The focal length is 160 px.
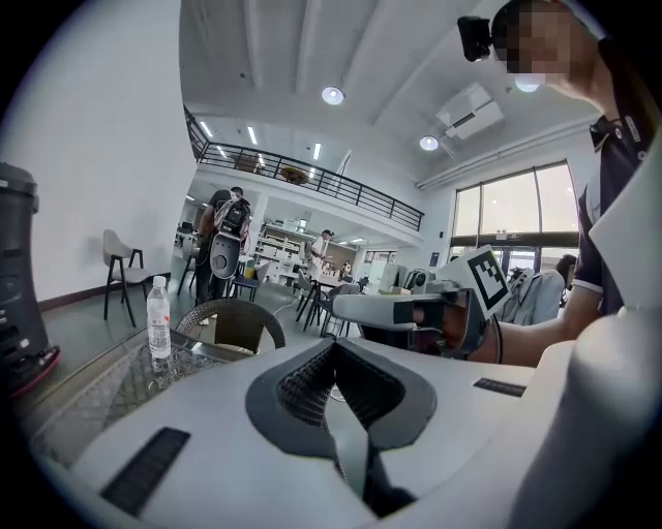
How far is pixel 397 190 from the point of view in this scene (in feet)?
16.013

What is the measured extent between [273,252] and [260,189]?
168.3 centimetres

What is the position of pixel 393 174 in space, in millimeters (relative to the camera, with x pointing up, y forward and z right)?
(3159, 4851, 2185)

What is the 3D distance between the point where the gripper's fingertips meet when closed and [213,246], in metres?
1.671

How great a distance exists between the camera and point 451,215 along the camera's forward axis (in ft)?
12.736

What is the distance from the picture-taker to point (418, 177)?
4.669m

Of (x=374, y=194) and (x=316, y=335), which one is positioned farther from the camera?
(x=374, y=194)

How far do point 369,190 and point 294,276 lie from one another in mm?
3525

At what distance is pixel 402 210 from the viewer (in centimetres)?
480.3

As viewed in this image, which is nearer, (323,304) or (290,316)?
(323,304)

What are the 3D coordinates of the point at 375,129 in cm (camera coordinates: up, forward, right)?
(434.1, 403.5, 143.9)

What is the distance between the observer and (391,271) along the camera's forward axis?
528.1 cm

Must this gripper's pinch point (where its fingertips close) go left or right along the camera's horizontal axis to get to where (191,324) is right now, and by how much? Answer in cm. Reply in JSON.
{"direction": "left", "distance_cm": 67.2}

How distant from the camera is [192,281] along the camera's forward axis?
2.079m

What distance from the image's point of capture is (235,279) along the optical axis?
79.89 inches

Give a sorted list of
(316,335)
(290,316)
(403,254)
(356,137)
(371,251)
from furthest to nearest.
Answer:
1. (371,251)
2. (403,254)
3. (356,137)
4. (290,316)
5. (316,335)

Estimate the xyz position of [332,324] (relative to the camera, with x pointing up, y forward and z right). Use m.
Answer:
(-0.969, 2.365, 0.018)

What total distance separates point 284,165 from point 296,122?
1.429 m

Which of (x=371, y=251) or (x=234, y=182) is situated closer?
(x=234, y=182)

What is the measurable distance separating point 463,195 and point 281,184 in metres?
5.273

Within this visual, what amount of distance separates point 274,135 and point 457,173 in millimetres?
6496

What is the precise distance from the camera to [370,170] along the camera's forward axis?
15.633 ft

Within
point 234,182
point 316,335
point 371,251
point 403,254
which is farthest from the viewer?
point 371,251

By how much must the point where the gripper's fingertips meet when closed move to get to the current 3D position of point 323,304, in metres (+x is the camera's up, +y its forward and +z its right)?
(-0.471, 1.858, -0.113)

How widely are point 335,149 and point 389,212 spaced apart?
3121 mm

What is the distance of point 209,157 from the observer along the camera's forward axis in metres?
3.603

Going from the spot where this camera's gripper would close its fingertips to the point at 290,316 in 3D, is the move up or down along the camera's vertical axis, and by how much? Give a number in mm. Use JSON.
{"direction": "down", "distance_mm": 764}
